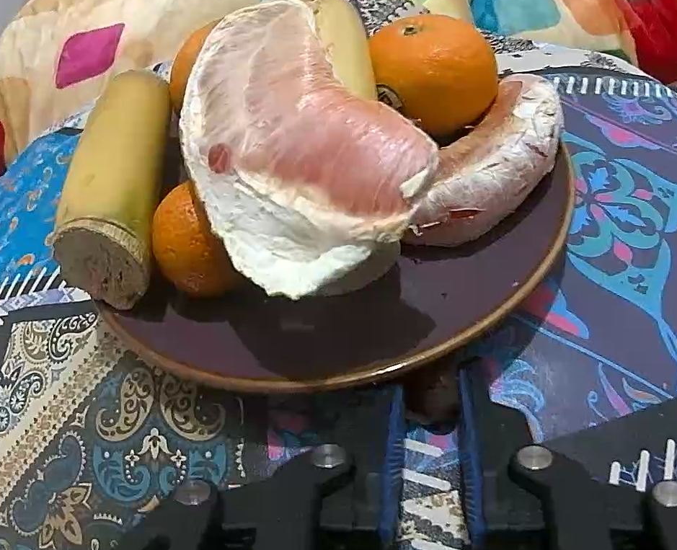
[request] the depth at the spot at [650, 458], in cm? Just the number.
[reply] 9.5
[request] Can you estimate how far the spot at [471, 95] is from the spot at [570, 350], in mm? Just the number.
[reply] 105
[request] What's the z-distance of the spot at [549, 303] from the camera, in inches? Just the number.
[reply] 5.3
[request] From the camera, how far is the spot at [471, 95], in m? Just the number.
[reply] 0.159
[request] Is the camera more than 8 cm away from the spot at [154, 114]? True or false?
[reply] true
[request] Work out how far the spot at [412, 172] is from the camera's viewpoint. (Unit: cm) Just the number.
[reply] 9.0
